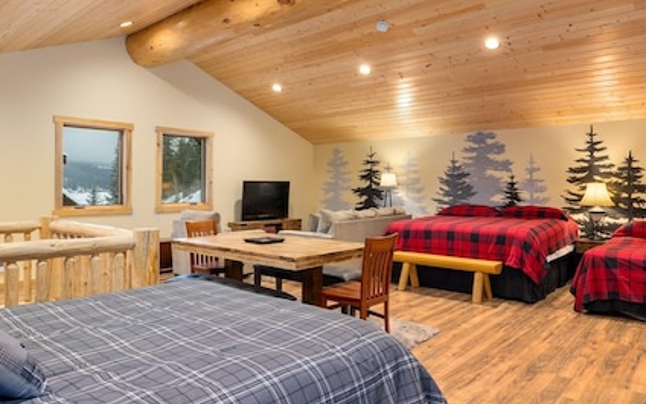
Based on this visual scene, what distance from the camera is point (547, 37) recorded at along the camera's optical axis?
5.01 m

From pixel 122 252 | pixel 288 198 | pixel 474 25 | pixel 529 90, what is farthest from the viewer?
pixel 288 198

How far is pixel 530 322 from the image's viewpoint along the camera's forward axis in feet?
14.9

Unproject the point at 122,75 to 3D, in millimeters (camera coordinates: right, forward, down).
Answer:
(-2673, 6512, -1687)

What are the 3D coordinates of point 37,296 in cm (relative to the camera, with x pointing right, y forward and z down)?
(-157, 269, 52)

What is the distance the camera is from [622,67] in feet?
17.3

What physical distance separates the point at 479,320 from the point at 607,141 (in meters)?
3.52

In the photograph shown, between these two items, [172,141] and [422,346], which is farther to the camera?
[172,141]

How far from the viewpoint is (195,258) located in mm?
5242

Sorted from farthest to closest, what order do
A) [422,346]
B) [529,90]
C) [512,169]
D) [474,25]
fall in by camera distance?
[512,169], [529,90], [474,25], [422,346]

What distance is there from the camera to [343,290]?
3.76 m

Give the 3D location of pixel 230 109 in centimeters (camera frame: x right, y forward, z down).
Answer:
(-149, 794, -150)

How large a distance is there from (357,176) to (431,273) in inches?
130

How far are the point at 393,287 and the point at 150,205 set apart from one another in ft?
11.7

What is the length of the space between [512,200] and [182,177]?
16.2 feet

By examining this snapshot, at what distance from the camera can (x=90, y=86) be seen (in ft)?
20.4

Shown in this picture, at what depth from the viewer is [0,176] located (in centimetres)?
553

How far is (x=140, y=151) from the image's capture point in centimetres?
680

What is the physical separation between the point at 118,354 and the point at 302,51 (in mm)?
5277

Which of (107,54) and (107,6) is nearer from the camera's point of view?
(107,6)

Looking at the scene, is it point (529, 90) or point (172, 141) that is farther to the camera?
point (172, 141)

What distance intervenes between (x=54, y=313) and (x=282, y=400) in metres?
1.24

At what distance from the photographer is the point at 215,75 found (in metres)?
7.61
